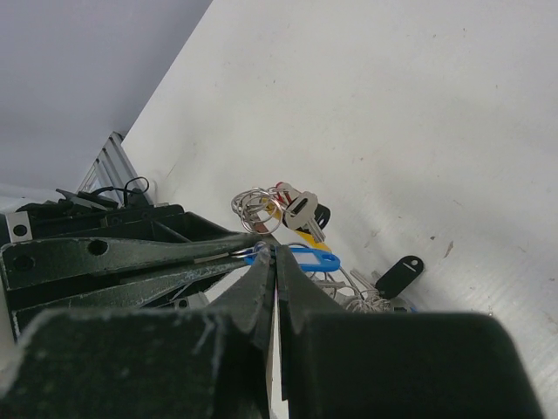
1. What is the direct line distance between the point at (20, 24) and the point at (328, 300)? (Unit: cm) No need to be exact. Reply in plain English.
Straight-line distance, the point at (20, 24) to the point at (328, 300): 73 cm.
2. Check: the point at (127, 243) nearer than 30 cm to camera? Write 1 for yes and 0 for no.
1
3. distance camera the point at (20, 24)
(Unit: cm) No need to be exact. Use a full sentence.
The z-distance from the camera to the point at (20, 24) is 56 cm.
